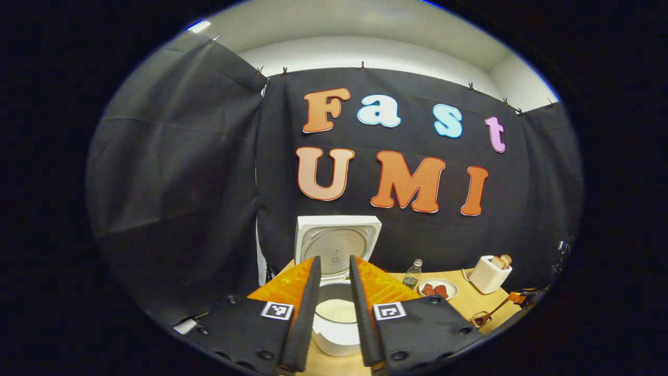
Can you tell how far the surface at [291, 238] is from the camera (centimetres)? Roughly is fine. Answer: 98 centimetres.
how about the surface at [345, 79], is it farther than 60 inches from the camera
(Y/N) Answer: N.
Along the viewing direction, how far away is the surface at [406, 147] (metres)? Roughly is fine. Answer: 0.75 metres.
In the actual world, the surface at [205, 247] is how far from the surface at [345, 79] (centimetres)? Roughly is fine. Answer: 128 centimetres.
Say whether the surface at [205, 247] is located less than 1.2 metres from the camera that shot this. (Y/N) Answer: Y.
